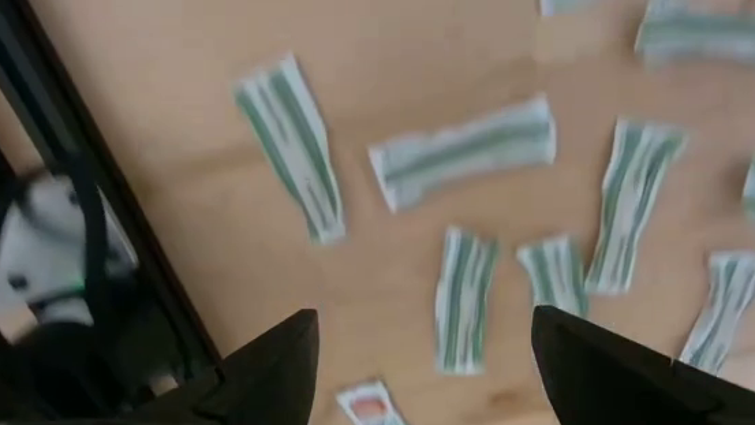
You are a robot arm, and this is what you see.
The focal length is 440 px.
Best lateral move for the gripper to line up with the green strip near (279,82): left.
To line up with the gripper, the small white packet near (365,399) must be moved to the right in this image.
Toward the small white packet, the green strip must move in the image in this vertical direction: down.
